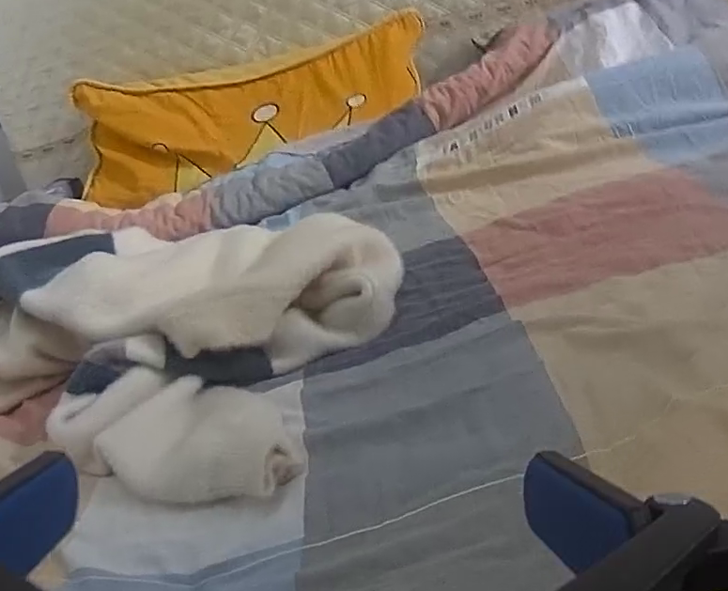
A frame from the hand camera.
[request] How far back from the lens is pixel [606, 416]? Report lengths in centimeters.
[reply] 39.3 centimeters
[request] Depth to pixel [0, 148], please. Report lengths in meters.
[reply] 1.443 meters
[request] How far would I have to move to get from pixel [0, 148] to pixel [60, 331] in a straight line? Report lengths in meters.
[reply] 1.058 meters
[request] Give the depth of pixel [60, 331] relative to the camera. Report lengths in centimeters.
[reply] 62.6 centimeters
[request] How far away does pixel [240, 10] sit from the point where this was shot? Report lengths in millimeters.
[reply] 1268 millimeters
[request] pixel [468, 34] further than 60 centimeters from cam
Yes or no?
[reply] yes
